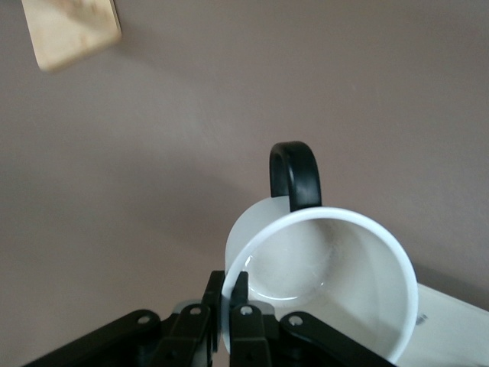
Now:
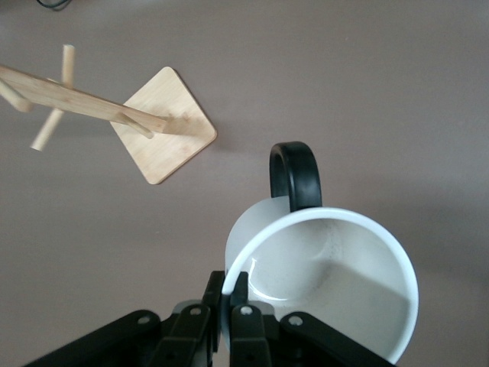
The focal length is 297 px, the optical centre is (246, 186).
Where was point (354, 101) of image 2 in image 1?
[262, 38]
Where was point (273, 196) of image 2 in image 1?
moved
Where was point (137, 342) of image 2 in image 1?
on the gripper
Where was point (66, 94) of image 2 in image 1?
out of view
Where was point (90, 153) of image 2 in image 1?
out of view
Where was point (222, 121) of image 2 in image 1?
[130, 24]
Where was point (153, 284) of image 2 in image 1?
[12, 175]
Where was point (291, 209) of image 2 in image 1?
moved
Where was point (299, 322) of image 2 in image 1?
on the gripper
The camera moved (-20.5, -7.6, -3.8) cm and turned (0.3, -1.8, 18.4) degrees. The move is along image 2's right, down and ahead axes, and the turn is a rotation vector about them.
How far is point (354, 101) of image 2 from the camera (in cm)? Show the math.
Same point in image 1: (262, 38)
Lens distortion: small
Without the rotation = (262, 38) rotated by (-0.3, 1.8, -18.4) degrees = (224, 41)
Shift in x = 224 - 354 = -130 px
Pixels from centre = 224 - 246 = -22 px
Depth = (focal length * move right - pixels from centre * move ahead) / shift = (297 * (-20.5) - (-22) * (-3.8)) / (-130) = (-6088.5 - 83.6) / (-130) = -6172.1 / (-130) = 47.5 cm
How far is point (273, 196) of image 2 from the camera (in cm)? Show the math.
Same point in image 1: it moved, so can't triangulate
Depth by eye: about 20.2 cm
